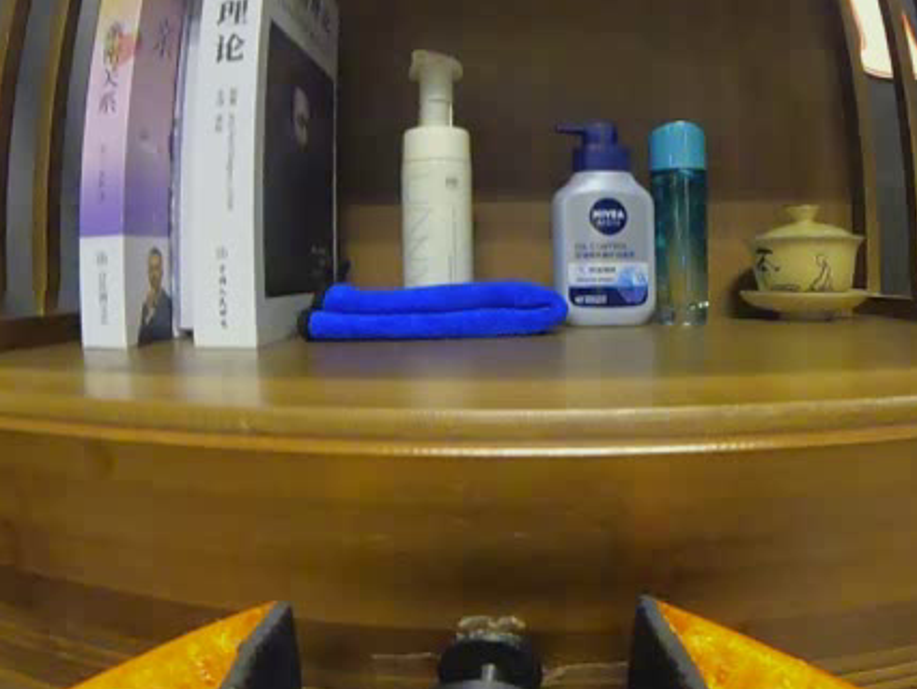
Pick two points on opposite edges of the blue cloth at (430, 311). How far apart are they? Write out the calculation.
True size ≈ 13.5 cm
Edges: (310, 313), (566, 309)
Size in the image = √((566 - 310)² + (313 - 309)²) = 256 px
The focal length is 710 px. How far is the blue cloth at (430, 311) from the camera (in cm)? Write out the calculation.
Distance = focal length · true size / size in the image = 710 · 13.5 / 256 = 37.4 cm
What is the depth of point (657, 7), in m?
0.497
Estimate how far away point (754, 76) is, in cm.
49.6
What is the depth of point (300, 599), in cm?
17.8
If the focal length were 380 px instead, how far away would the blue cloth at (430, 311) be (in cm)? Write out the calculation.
Distance = focal length · true size / size in the image = 380 · 13.5 / 256 = 20.0 cm
